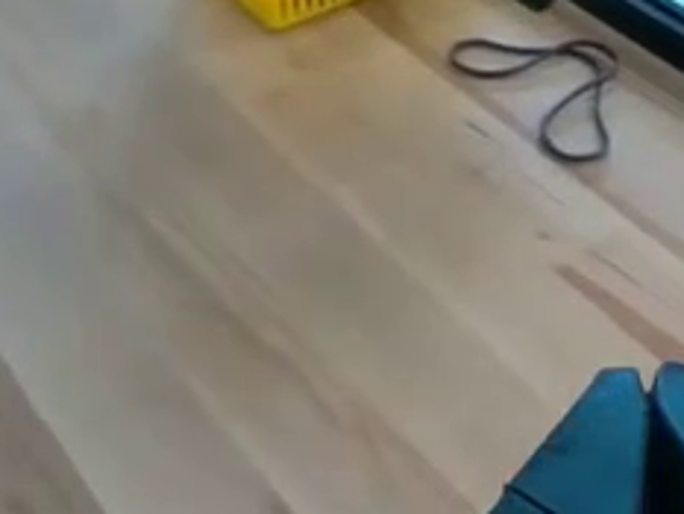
Of pixel (638, 265) and pixel (394, 83), the camera is closer to pixel (638, 265).
In this image, the depth of pixel (506, 342) is roughly 349 mm.
From the lens, pixel (206, 342) is about 365 mm away.
The z-distance from the camera to pixel (661, 245) is 373 mm.
The distance from the camera to pixel (192, 439) is 337 mm.
The depth of pixel (262, 462) is 327 mm.
Pixel (262, 462) and pixel (506, 342) sit about 95 mm from each other.
